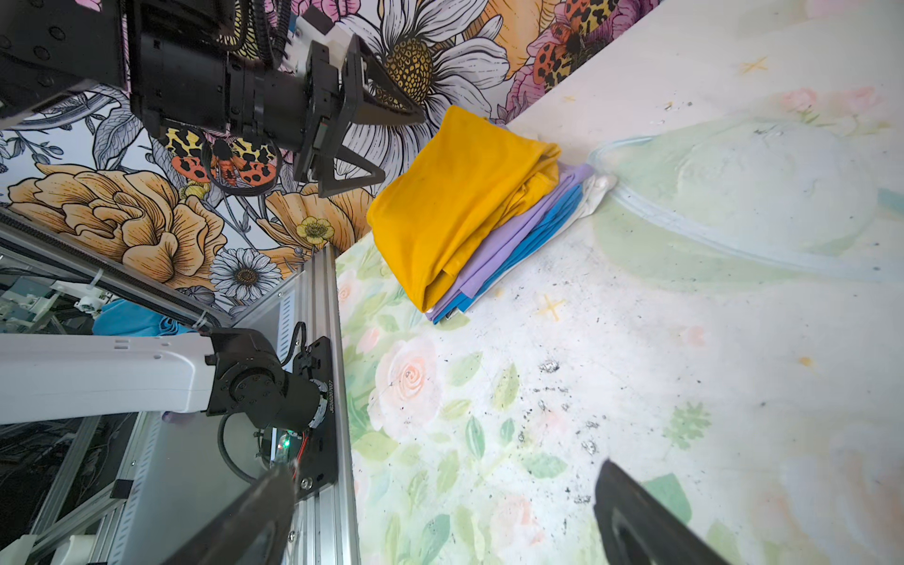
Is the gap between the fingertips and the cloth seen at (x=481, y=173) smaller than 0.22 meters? No.
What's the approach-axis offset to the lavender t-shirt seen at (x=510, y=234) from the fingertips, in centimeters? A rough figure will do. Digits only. 27
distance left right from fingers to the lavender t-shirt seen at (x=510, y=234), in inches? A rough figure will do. 3 to the right
